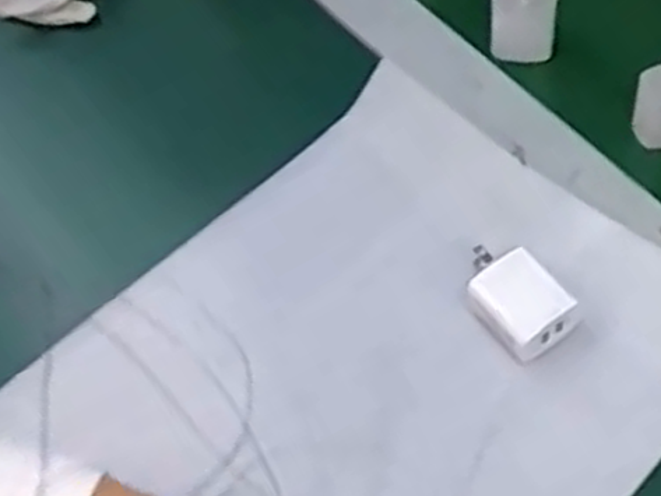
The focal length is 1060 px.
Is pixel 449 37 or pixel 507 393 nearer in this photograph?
pixel 507 393

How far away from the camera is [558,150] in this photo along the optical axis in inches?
24.82

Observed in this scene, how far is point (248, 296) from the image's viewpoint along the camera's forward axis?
1.895ft

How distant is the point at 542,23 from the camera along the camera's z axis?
26.08 inches

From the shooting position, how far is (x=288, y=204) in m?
0.601

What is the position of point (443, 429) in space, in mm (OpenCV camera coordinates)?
(58, 91, 538)

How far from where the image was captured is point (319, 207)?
0.599 metres

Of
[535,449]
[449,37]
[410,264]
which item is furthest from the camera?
[449,37]

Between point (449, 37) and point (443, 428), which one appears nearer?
point (443, 428)

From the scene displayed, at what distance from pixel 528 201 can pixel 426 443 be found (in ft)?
0.473

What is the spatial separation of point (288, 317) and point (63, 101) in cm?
26.7

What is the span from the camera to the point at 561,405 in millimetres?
532

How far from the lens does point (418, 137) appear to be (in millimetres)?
605

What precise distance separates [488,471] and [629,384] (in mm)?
84

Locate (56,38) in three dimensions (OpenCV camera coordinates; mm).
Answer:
(-183, -142, 730)

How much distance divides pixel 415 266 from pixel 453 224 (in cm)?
3.2

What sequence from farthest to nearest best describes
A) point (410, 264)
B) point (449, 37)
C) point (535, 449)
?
point (449, 37), point (410, 264), point (535, 449)

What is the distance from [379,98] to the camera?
621mm

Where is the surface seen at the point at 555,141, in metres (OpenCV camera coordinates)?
(0.138, -0.065, 0.634)

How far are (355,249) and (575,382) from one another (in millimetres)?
139

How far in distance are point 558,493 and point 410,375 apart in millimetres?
96

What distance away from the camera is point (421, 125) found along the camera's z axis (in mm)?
606
